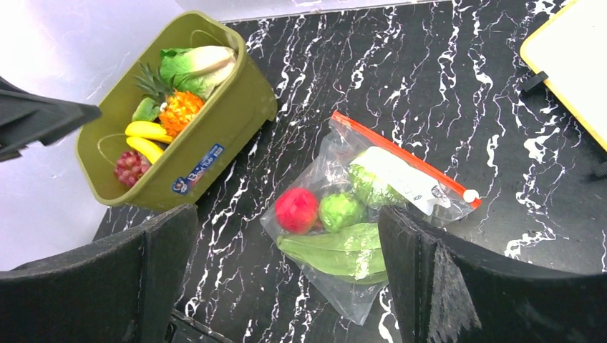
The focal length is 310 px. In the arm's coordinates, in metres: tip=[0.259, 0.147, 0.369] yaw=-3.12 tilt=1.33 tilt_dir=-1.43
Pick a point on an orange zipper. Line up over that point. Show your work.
Orange zipper: at (378, 139)
Spot straight below the gripper: (401, 278)
Offset right in the image ≈ 0.001 m
Offset up in the image ≈ 0.201 m
Image right, in the arm's axes = (cos(yaw), sin(yaw)) = (cos(-3.12), sin(-3.12)) = (-1.000, -0.022)
Image up, in the arm's axes = (-sin(yaw), cos(yaw)) = (0.022, -1.000)
Move = offset right * image right + offset up * image up = 0.001 * (-1.000, -0.022) + 0.201 * (0.022, -1.000) = (0.003, -0.201) m
Goal = tip + move = (0.259, 0.147) + (0.003, -0.201) = (0.262, -0.054) m
Distance to move = sqrt(0.003^2 + (-0.201)^2) = 0.201 m
Already lined up (within 0.02 m)? 0.201 >= 0.02, so no
